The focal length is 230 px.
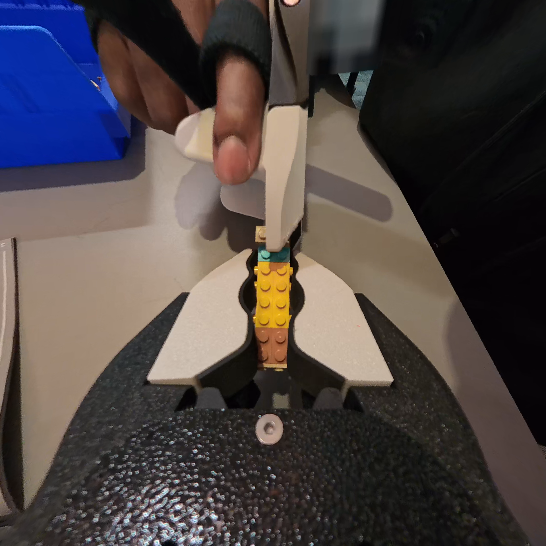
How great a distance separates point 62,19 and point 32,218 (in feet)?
0.81

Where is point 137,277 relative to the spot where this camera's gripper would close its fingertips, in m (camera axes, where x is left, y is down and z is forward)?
(0.109, 0.015, 0.042)

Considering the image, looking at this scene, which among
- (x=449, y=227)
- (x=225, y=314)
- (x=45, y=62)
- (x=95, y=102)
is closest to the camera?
(x=225, y=314)

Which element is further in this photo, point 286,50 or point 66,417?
point 66,417

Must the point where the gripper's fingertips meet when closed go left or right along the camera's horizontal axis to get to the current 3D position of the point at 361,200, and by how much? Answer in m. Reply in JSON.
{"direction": "right", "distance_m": 0.094}

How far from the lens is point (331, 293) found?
0.307ft

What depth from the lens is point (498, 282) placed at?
0.580 ft

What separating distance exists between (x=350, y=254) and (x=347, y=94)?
0.865 ft

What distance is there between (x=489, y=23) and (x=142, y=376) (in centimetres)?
27.4

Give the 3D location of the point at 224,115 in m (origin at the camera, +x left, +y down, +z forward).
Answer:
(0.019, -0.060, 0.087)

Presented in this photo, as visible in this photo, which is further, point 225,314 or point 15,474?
point 15,474

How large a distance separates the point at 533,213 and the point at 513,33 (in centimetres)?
11.1

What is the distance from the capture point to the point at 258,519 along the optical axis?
38mm

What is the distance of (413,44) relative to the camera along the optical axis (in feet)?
0.44

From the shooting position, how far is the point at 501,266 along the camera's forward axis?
0.17 metres

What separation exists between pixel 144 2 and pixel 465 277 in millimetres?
259

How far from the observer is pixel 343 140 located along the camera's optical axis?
0.924 feet

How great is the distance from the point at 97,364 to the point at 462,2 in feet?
0.95

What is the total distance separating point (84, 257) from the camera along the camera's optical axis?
0.19 metres

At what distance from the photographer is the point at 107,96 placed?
0.20 m

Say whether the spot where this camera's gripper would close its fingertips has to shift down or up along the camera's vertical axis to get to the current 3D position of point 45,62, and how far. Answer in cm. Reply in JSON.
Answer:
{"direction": "up", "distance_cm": 12.6}

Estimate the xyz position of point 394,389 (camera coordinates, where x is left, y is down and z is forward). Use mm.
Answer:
(-32, 31, 61)

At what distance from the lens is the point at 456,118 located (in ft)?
0.59

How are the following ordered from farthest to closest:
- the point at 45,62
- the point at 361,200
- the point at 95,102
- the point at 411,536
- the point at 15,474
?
the point at 361,200 > the point at 95,102 > the point at 45,62 > the point at 15,474 > the point at 411,536

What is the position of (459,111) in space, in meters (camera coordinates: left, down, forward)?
(-0.144, -0.124, 0.176)

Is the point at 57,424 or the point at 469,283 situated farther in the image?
the point at 469,283

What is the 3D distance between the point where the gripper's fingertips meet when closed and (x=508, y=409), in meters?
0.20
